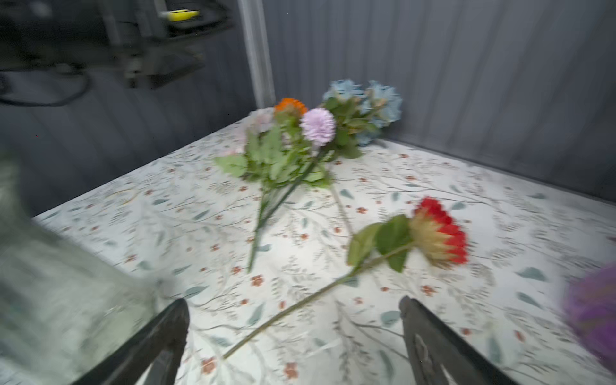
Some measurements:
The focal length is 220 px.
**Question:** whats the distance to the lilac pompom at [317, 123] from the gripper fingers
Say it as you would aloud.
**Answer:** twelve inches

